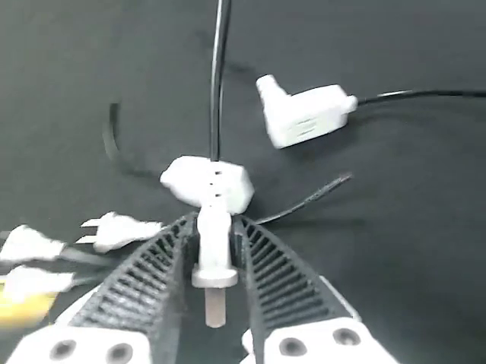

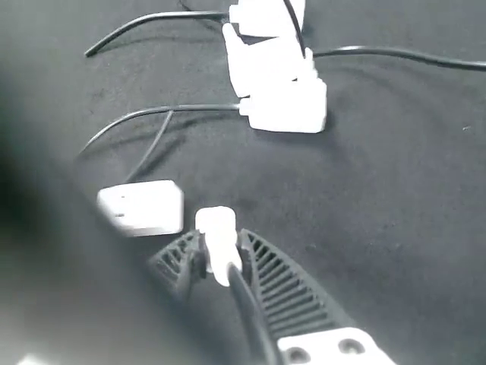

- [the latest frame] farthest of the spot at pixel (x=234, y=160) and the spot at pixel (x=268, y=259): the spot at pixel (x=234, y=160)
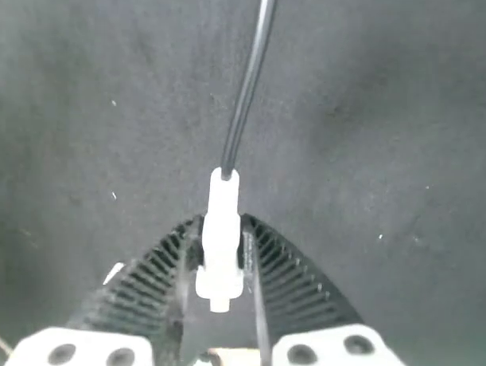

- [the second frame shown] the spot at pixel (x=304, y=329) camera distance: 8.3 centimetres
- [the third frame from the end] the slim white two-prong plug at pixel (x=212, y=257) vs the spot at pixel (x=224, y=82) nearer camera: the slim white two-prong plug at pixel (x=212, y=257)
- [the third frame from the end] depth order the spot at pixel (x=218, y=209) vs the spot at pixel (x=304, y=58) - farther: the spot at pixel (x=304, y=58)
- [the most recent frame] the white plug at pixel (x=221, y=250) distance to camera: 12.1 centimetres
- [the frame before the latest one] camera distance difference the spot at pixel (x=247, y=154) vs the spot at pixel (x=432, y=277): 3.5 centimetres
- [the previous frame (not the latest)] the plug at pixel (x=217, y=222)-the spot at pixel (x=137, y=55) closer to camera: the plug at pixel (x=217, y=222)
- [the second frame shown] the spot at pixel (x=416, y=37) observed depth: 23.5 centimetres
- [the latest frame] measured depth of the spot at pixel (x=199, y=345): 24.8 centimetres
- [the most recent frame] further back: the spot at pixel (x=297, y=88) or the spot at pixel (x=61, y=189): the spot at pixel (x=61, y=189)
